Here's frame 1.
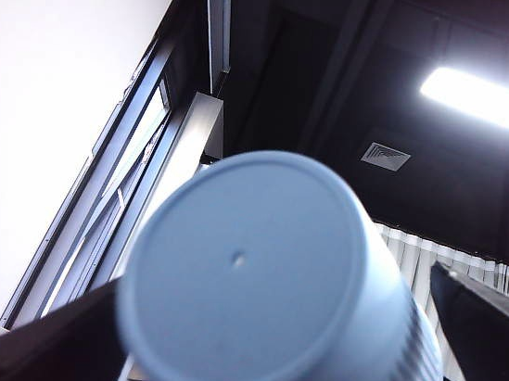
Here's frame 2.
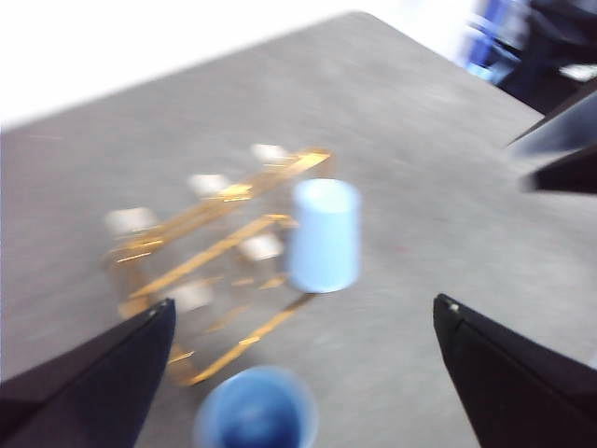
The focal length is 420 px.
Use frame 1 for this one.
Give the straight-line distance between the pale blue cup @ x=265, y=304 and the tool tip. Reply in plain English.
The straight-line distance between the gripper tips and the pale blue cup @ x=265, y=304 is 4.9 cm.
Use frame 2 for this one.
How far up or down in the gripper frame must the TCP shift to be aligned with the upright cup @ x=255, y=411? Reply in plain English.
According to the wrist camera, the upright cup @ x=255, y=411 sits relative to the claw's center line at 22.3 cm down.
